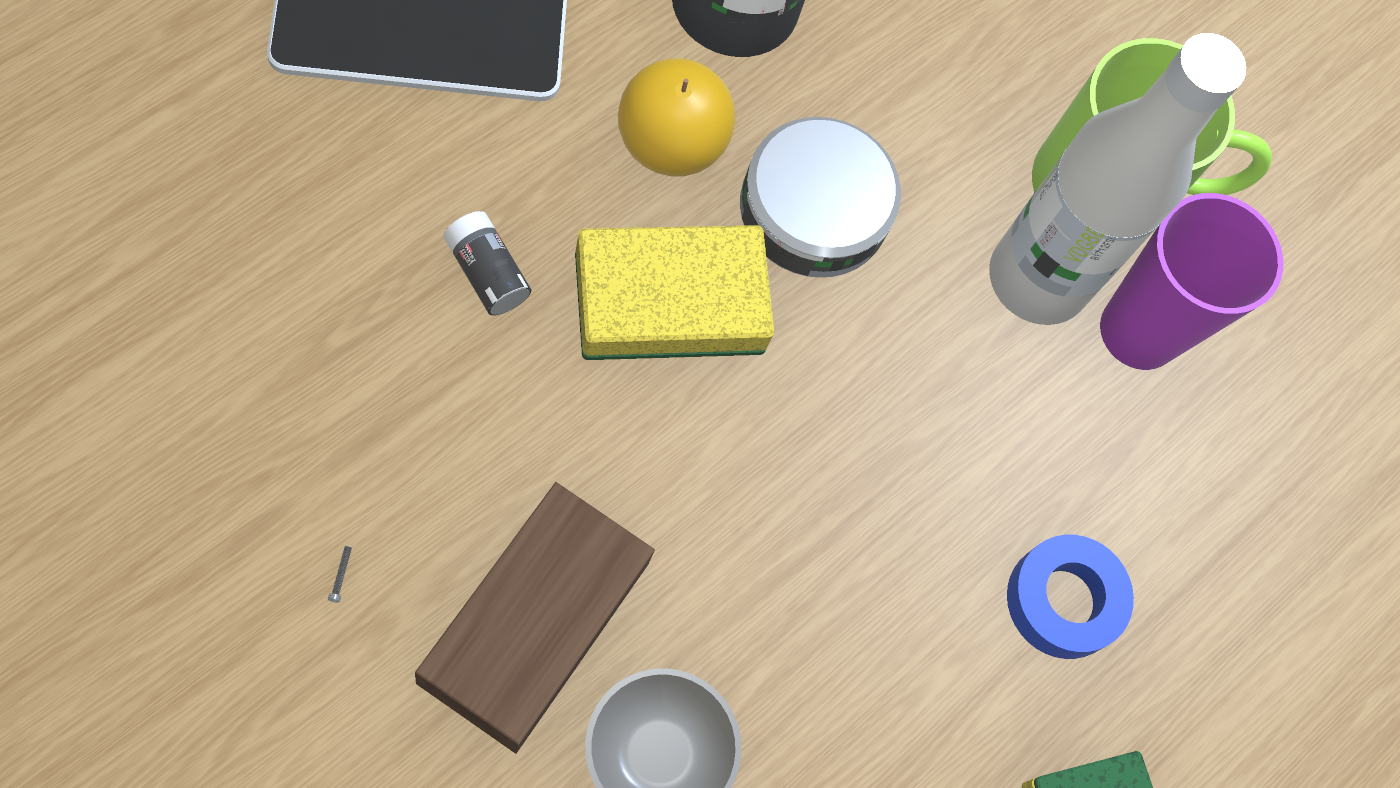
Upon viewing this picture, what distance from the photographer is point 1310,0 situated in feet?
3.428

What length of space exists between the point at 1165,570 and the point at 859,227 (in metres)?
0.246

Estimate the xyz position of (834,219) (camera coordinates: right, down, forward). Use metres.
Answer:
(0.072, -0.094, 0.907)

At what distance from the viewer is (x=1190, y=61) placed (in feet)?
2.416

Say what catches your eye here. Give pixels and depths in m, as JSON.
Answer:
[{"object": "battery", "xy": [487, 263], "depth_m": 0.880}, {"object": "bowl", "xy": [663, 734], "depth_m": 0.832}]

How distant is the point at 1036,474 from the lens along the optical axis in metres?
0.911

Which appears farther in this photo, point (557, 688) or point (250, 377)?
point (250, 377)

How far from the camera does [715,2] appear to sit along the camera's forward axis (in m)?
0.930

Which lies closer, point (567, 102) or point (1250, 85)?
point (567, 102)

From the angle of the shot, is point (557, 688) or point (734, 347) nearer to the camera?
point (557, 688)

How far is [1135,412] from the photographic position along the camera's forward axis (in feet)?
3.058

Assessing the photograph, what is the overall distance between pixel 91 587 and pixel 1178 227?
58.0 cm

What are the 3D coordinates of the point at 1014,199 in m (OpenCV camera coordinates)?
(0.180, -0.112, 0.967)

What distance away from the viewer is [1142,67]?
926 millimetres

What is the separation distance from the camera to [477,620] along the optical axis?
31.84 inches

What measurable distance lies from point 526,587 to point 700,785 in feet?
0.422

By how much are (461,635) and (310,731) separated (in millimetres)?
88

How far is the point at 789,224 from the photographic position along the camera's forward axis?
0.902m
